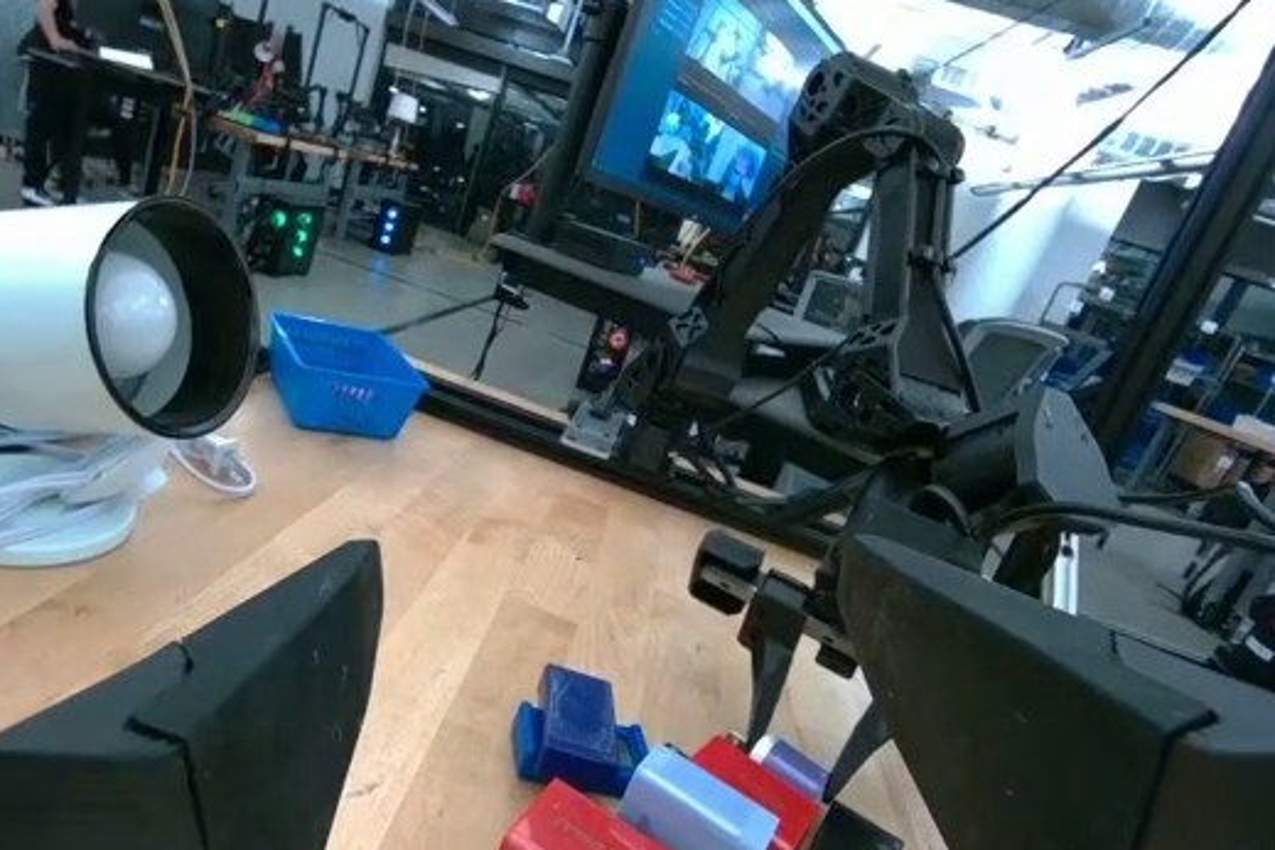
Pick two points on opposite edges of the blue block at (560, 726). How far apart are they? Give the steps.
True size ~ 6.3 cm
Opposite edges: (514, 717), (644, 743)
Size in the image = sqrt((644 - 514)**2 + (743 - 717)**2) = 133 px
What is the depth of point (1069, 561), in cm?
67.8
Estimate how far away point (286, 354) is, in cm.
65.3
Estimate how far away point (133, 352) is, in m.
0.352
